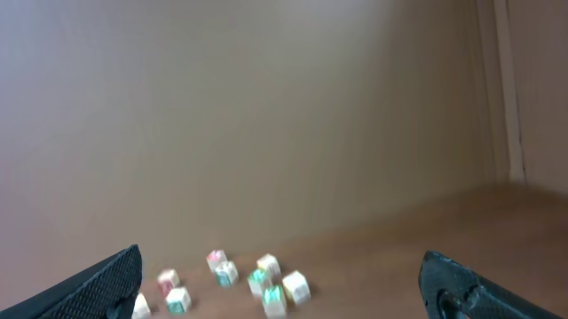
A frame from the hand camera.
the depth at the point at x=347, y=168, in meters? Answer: The camera is 0.634 m from the point at x=347, y=168.
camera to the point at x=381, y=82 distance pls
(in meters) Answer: The point at x=381, y=82 sits about 0.599 m away.
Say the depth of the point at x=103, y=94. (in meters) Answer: That's 0.574 m.
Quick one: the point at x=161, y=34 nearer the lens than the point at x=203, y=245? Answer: Yep
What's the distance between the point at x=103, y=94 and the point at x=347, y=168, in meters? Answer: Close to 0.529 m.
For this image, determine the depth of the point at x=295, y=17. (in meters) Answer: I'd estimate 0.564 m.
